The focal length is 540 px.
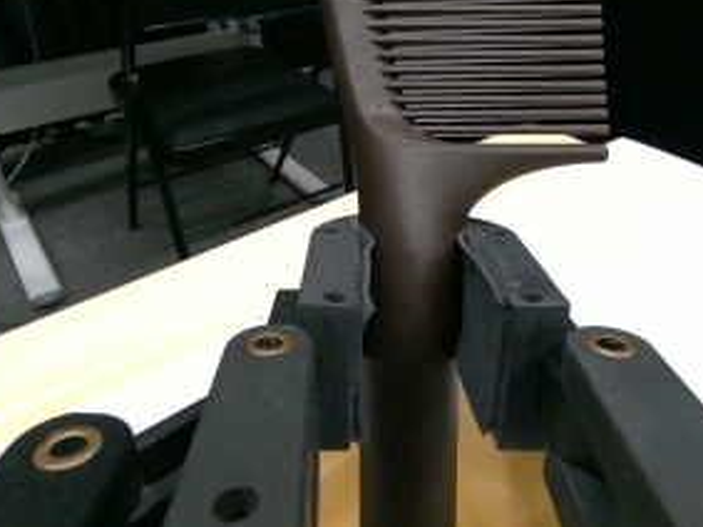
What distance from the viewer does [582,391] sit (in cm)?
6.6

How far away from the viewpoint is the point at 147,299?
34.9cm

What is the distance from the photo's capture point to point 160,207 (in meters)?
1.560

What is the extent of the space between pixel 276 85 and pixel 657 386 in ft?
3.906

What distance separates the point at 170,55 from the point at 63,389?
4.141 feet

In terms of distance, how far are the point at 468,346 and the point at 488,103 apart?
0.150ft

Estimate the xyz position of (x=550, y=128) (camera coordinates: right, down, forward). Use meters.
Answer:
(0.038, -0.026, 0.100)

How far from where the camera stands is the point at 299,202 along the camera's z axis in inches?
62.12

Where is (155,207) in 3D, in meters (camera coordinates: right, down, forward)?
(-0.558, -0.159, 1.560)

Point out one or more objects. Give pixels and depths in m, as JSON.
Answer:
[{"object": "dark brown comb", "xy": [411, 274], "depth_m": 0.099}]

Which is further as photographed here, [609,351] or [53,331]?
[53,331]

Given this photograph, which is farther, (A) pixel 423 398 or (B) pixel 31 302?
(B) pixel 31 302

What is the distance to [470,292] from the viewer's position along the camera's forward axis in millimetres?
94

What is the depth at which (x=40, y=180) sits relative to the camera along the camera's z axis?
1.667 meters

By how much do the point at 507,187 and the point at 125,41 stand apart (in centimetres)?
76.1

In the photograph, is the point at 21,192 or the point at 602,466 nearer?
the point at 602,466

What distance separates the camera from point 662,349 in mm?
292

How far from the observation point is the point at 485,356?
86 mm
